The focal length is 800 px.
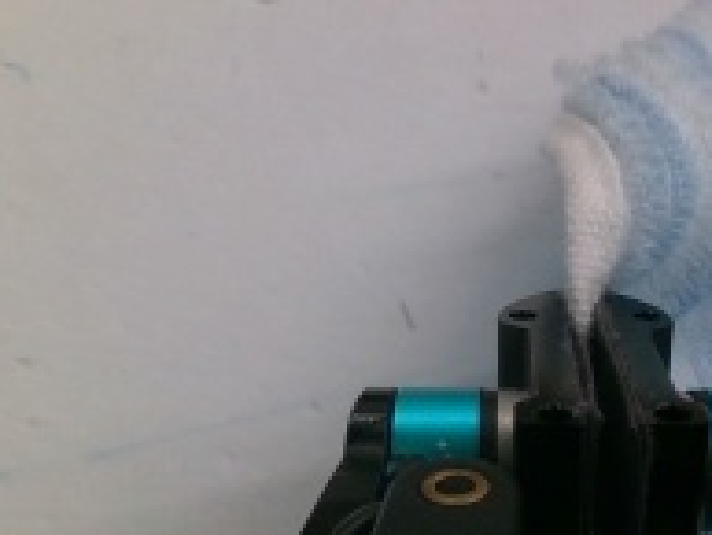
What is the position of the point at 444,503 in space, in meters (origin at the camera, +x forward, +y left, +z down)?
(0.068, -0.008, 0.020)

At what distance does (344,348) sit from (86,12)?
4.19 inches

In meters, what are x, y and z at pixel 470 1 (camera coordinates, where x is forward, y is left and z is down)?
(0.213, -0.031, -0.069)

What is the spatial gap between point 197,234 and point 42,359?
3.4cm

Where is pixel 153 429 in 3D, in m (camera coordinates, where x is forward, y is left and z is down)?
(0.126, 0.030, 0.025)

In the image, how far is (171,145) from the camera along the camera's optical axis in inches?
6.61

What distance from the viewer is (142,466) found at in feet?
0.399

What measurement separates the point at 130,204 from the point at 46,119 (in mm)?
29

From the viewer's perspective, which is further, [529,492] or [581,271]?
[581,271]

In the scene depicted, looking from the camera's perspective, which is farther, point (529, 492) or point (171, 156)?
point (171, 156)

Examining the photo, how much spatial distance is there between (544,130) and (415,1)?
55mm

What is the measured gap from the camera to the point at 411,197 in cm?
16.3

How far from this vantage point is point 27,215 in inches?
6.03

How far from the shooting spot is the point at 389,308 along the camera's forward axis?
0.143 meters

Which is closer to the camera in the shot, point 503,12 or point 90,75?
point 90,75

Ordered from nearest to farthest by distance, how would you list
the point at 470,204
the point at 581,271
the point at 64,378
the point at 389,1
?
the point at 581,271
the point at 64,378
the point at 470,204
the point at 389,1

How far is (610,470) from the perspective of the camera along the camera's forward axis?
0.260 ft

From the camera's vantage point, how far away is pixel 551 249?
15.5 cm

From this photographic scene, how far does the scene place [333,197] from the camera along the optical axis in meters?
0.161

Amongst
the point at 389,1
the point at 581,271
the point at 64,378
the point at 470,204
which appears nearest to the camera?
the point at 581,271

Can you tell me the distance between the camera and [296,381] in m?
0.132

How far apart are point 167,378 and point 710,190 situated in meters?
0.101

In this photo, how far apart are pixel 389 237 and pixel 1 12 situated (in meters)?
0.102
